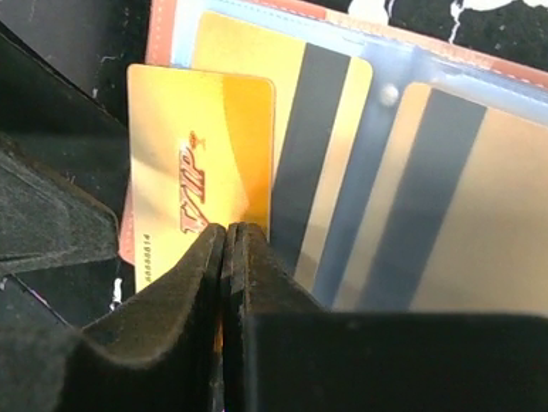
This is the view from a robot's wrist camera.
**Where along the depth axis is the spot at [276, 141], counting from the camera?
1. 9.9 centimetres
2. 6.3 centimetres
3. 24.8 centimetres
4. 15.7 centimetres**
4.

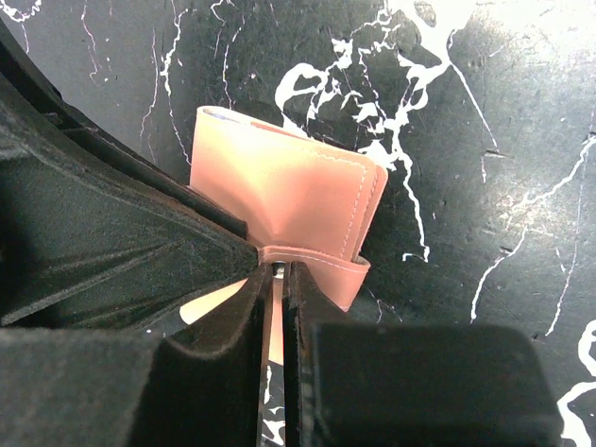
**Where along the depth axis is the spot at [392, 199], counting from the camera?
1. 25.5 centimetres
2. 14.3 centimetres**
2.

